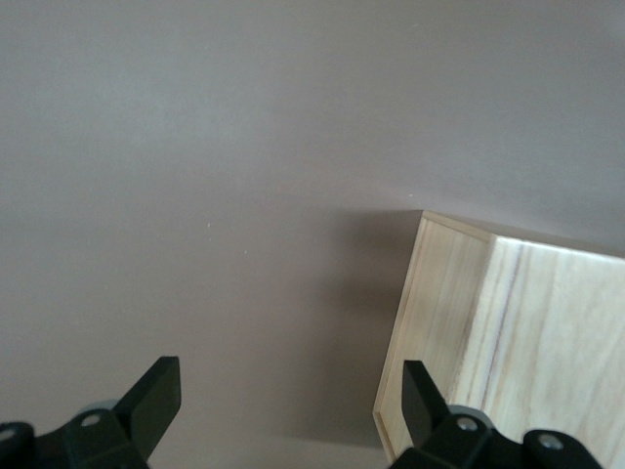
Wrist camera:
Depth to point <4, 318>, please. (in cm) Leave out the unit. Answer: 56.4
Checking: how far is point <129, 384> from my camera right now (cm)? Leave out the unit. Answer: 59.5
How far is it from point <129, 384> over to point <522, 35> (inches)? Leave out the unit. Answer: 31.1
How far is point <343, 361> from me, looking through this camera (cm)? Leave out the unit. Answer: 61.0
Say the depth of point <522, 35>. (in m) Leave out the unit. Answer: 0.536
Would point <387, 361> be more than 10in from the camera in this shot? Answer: yes
